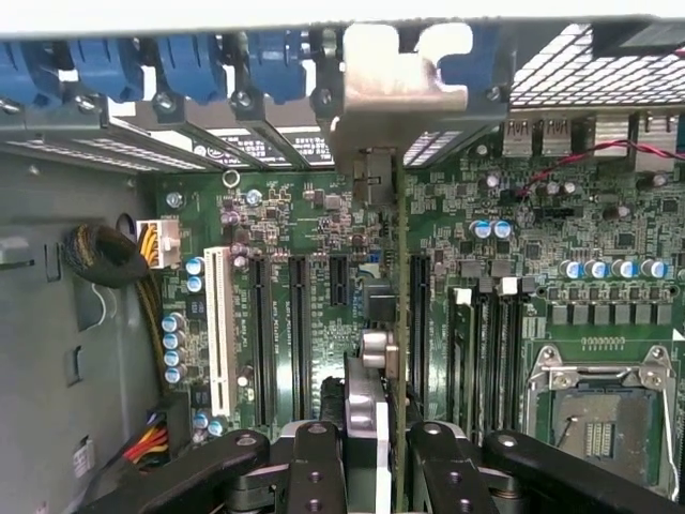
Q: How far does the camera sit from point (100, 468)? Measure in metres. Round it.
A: 0.18 m
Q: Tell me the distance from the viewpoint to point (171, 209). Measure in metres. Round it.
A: 0.22 m
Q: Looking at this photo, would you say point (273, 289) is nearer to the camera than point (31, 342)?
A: nope
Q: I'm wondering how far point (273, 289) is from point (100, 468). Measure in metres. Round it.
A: 0.11 m
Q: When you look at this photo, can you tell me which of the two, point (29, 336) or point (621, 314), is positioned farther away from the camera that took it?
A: point (621, 314)
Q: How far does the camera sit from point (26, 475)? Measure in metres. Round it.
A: 0.14 m
